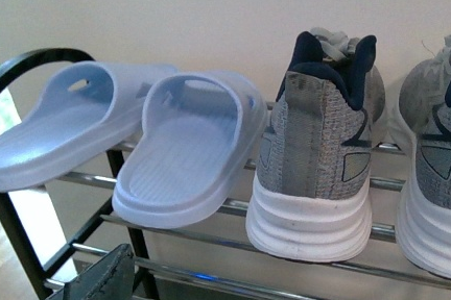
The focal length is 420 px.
Query: How far must the end effector move forward until its tips are level with the grey knit sneaker at (310, 211)?
[A] 0.058 metres [B] 0.128 metres
Result: [B] 0.128 metres
Query: Sighting down the gripper, is the grey knit sneaker at (310, 211) within 0.034 metres of that line?
[A] No [B] Yes
Result: [A] No
